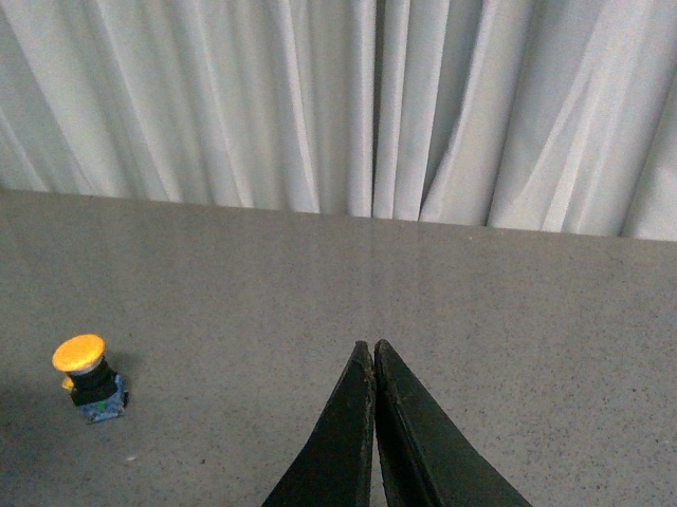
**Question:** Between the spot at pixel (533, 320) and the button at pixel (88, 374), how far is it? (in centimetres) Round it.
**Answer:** My estimate is 43 cm.

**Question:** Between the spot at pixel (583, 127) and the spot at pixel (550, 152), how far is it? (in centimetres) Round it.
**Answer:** My estimate is 4 cm.

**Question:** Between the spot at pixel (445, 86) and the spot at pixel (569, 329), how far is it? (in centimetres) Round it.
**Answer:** My estimate is 33 cm.

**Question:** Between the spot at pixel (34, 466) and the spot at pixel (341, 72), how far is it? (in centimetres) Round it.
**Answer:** My estimate is 54 cm.

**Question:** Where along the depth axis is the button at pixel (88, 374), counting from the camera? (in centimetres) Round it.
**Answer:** That's 33 cm.

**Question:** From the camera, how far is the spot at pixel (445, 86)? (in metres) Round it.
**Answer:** Approximately 0.53 m.

